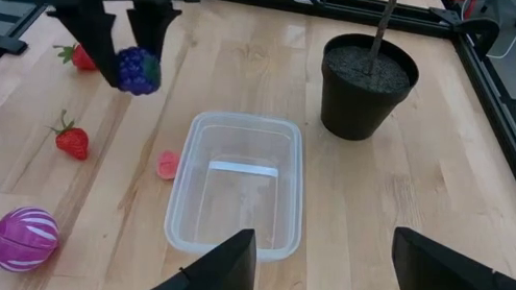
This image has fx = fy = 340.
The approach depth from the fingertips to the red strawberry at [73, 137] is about 10.3 inches.
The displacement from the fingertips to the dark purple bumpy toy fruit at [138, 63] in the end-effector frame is 6.5 inches to the left, 2.0 inches up and 10.4 inches forward.
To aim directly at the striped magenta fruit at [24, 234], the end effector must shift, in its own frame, down.
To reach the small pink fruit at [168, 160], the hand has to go left.
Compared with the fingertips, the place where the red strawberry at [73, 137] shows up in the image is higher.
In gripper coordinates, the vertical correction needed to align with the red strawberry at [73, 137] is 1.0 inches down.
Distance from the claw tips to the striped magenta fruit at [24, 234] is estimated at 11.2 inches.
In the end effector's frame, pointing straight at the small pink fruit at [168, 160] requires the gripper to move down.
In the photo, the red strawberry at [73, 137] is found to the left of the gripper.
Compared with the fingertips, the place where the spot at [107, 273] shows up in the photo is lower.
